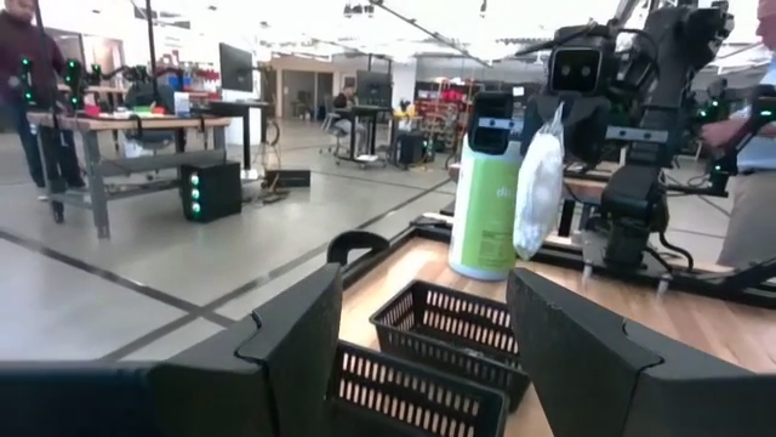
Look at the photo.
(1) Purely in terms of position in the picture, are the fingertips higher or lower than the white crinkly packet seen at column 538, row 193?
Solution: The fingertips are lower in the picture.
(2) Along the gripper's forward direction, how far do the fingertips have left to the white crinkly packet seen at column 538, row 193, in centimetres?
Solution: Around 17.7 cm to go.
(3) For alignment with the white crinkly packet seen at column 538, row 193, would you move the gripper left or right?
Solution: Easy: right.
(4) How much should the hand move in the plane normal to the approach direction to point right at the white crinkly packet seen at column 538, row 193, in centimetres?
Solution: Go 9.6 cm to the right and 2.2 cm down.
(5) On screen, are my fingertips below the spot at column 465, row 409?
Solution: No.
